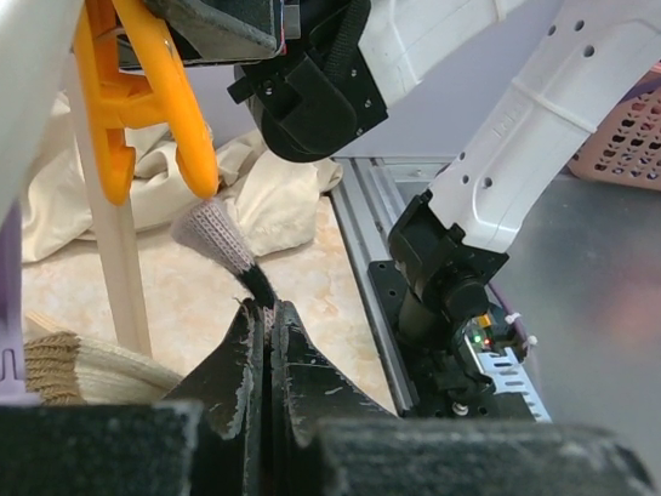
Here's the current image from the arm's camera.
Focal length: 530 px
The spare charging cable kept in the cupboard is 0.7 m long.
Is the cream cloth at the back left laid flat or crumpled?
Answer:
Crumpled
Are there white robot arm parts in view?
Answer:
Yes, there are.
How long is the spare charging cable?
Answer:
The spare charging cable is 0.7 m long.
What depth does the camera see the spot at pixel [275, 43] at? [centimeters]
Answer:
Approx. 15.3 cm.
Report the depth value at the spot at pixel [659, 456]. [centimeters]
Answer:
Approx. 48.0 cm.
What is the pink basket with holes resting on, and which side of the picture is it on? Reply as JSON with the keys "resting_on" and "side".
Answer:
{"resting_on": "grey surface", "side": "right"}
